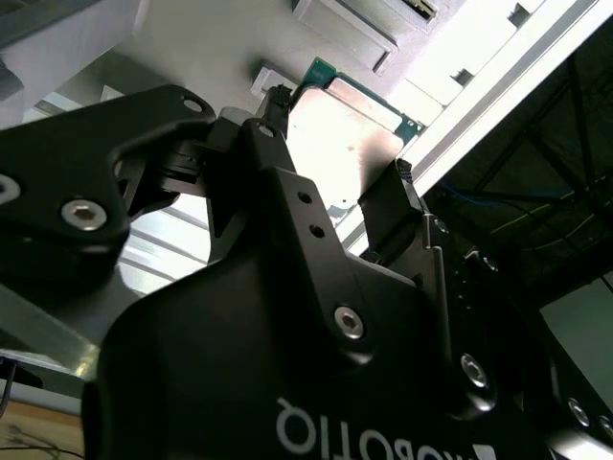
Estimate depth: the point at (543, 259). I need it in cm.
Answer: 148cm.
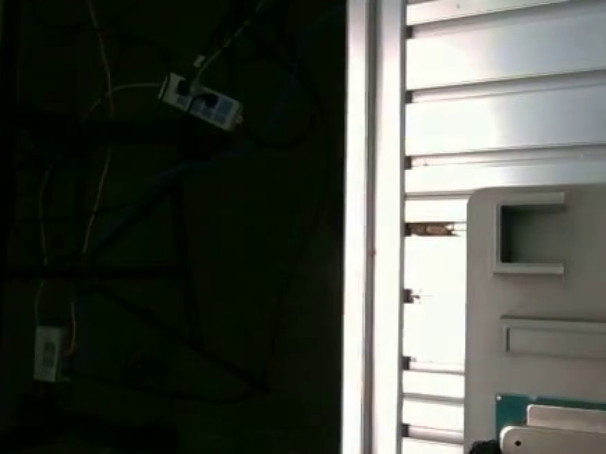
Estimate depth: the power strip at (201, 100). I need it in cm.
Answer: 132cm.
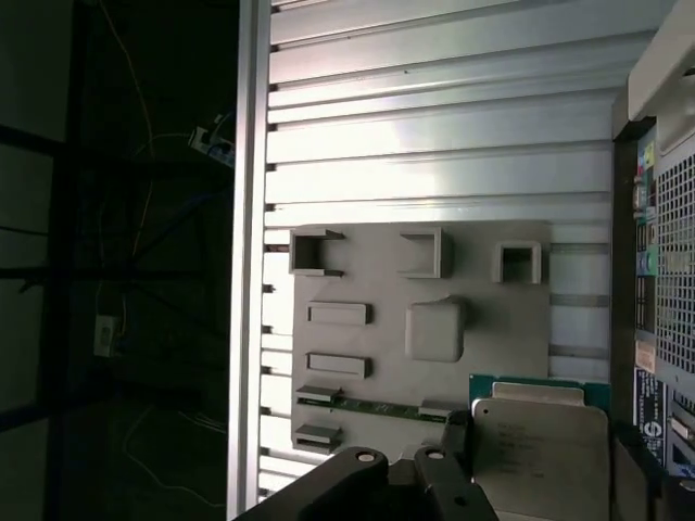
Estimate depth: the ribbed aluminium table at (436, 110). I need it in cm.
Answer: 32cm.
